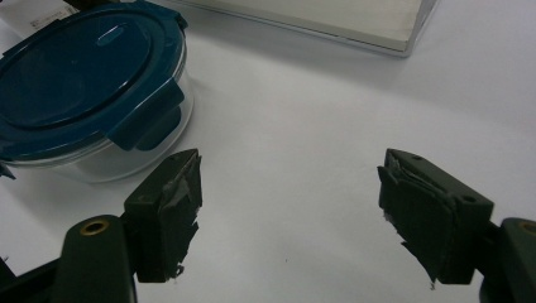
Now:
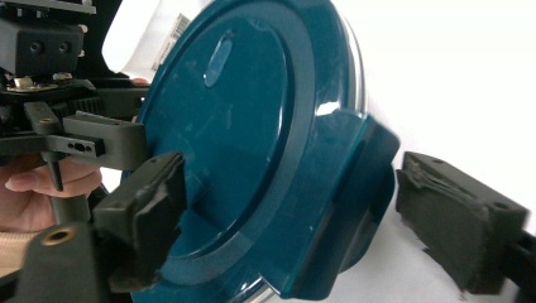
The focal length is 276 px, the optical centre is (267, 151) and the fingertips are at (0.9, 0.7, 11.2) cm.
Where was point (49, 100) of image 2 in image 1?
out of view
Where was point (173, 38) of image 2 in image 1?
[67, 10]
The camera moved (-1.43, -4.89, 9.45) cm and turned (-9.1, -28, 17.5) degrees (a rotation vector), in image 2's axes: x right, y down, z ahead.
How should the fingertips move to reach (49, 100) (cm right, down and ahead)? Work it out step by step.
Same point in image 1: out of view, so can't triangulate
Estimated depth ≈ 16.0 cm
Right of the camera ≈ -12.8 cm
Down from the camera ≈ -3.0 cm
Offset = (right, down, depth) − fingertips = (-12.8, -3.0, 16.0) − (0.9, 0.7, 11.2) = (-13.7, -3.7, 4.8) cm
Would the fingertips close on that exact spot? no
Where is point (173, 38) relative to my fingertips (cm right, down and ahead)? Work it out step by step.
Same point in image 1: (67, 10)
Lens distortion: small, but the shift is too small to rely on once the turn is undone
Estimated depth ≈ 28.8 cm
Right of the camera = (x − centre x) × depth / focal length = (173 − 267) × 28.8 / 276 = -9.8 cm
Down from the camera = (y − centre y) × depth / focal length = (38 − 151) × 28.8 / 276 = -11.8 cm
Offset = (right, down, depth) − fingertips = (-9.8, -11.8, 28.8) − (0.9, 0.7, 11.2) = (-10.7, -12.5, 17.6) cm
Would the fingertips close on that exact spot? no
